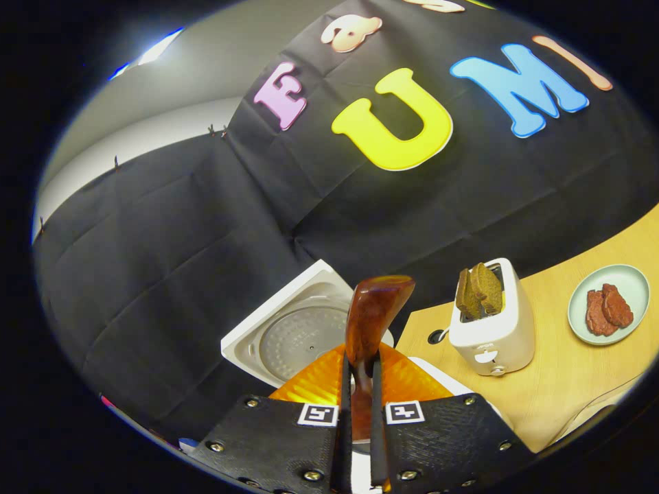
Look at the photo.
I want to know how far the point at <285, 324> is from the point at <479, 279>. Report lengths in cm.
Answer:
33.2 cm.
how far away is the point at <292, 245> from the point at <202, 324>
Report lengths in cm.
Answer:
55.9 cm.
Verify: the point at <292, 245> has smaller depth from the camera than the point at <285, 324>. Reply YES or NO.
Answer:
NO.
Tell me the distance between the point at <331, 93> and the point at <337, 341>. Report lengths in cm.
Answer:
83.1 cm.
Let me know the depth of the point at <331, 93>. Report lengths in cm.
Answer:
59.6 cm.
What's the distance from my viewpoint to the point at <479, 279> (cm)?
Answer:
31.5 cm.
